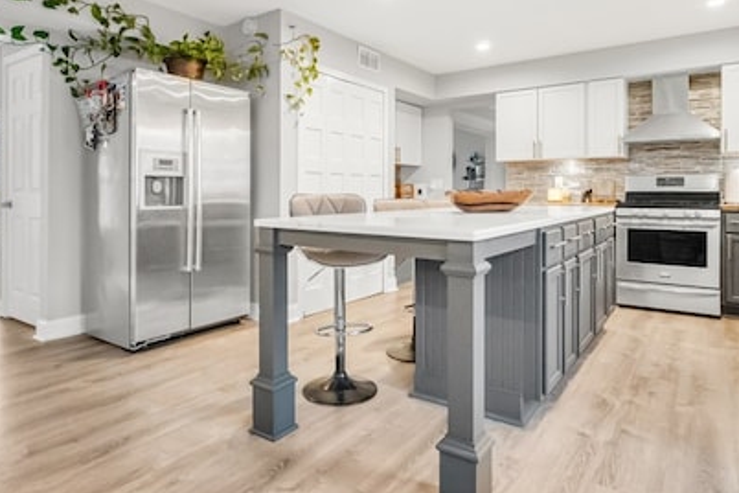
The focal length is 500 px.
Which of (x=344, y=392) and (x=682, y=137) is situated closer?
(x=344, y=392)

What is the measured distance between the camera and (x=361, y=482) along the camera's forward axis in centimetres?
187

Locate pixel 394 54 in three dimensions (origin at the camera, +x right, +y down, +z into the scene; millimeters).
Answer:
(264, -2044, 5079)

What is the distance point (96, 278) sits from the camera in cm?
361

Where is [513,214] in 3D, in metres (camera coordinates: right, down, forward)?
(0.71, -0.17, 2.46)

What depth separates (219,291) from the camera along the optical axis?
12.5 ft

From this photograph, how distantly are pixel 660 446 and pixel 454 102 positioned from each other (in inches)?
190

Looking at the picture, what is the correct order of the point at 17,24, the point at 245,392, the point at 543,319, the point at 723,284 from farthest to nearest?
1. the point at 723,284
2. the point at 17,24
3. the point at 245,392
4. the point at 543,319

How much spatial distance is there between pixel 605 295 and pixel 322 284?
227cm

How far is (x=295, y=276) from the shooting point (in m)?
4.20

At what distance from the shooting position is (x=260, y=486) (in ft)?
6.07

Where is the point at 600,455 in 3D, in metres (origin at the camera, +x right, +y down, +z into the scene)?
(0.91, 0.81, 2.05)

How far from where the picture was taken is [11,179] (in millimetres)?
3852

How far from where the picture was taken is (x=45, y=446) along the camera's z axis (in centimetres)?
213

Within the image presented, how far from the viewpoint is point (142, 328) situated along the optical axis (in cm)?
335

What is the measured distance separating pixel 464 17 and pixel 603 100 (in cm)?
182

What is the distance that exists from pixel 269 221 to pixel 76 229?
7.84ft

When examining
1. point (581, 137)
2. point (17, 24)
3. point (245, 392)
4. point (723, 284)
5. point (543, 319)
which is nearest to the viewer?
point (543, 319)

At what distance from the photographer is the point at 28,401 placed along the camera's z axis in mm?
2574

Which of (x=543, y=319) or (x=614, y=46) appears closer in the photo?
(x=543, y=319)

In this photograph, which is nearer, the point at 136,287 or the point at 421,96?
the point at 136,287

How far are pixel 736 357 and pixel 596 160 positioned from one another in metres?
2.65

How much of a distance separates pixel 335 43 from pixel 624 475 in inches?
152
